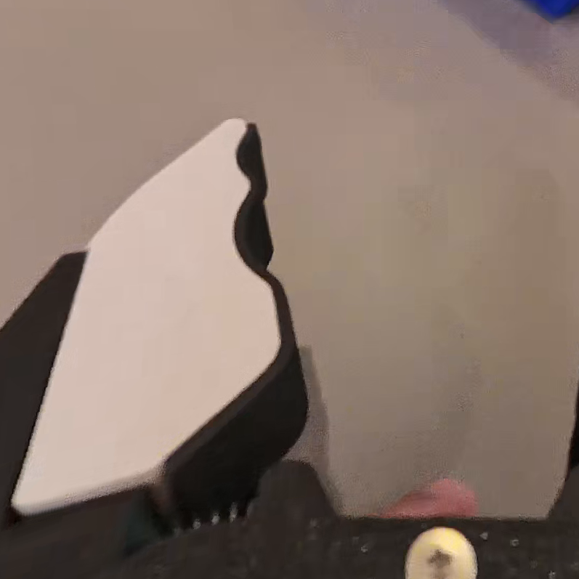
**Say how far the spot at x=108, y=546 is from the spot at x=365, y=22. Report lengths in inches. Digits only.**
9.2

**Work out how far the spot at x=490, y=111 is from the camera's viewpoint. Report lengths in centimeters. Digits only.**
21.8

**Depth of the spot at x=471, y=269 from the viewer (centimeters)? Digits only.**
19.8

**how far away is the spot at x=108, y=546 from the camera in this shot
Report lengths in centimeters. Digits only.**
6.7

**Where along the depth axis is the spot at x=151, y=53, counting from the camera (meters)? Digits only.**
0.256

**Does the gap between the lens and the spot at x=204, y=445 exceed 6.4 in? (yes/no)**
no

